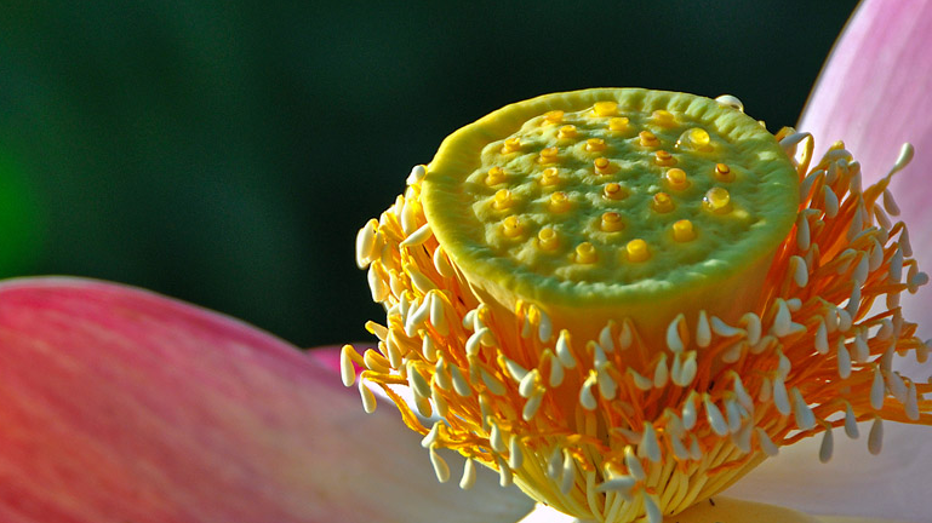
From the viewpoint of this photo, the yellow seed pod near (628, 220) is 16.1 cm away.
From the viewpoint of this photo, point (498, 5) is 25.0 cm away.
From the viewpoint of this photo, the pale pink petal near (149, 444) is 19.4 cm away.
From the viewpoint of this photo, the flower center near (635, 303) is 15.6 cm away.
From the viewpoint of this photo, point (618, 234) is 16.0 cm away.
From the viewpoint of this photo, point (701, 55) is 24.6 cm away.
